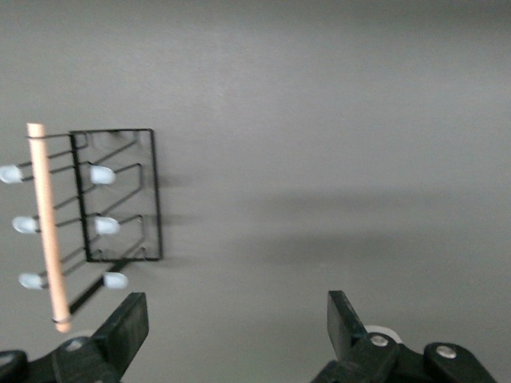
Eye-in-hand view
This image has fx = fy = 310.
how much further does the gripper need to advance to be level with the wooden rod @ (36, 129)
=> About 15.9 cm, forward only.
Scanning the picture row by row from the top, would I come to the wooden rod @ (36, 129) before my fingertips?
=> Yep.
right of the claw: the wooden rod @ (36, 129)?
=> nope
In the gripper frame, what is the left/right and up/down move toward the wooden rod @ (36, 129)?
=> You'd move 21.6 cm left and 11.5 cm up.
